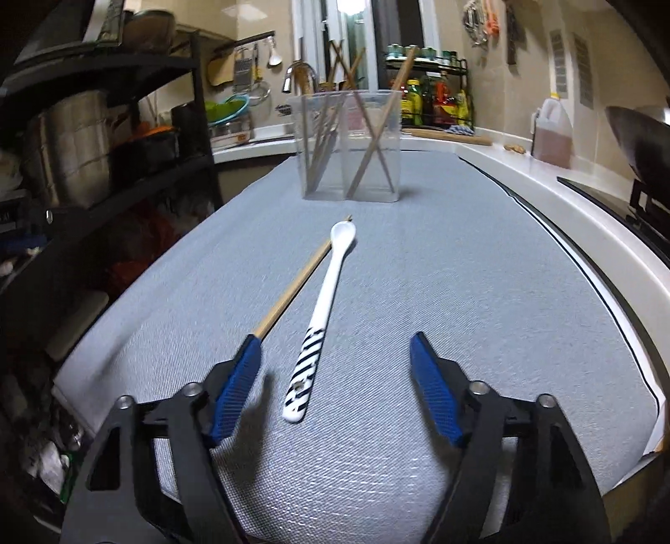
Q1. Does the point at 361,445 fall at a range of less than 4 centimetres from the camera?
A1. No.

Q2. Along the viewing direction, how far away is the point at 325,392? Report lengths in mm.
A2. It's roughly 118 millimetres from the lens.

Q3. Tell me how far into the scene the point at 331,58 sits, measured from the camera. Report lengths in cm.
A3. Estimated at 103.8 centimetres.

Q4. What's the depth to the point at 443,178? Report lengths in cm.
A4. 43.1 centimetres or so.

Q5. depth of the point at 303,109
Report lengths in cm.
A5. Approximately 29.1 centimetres.

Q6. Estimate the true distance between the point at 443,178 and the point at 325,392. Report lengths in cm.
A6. Estimated: 44.6 centimetres.

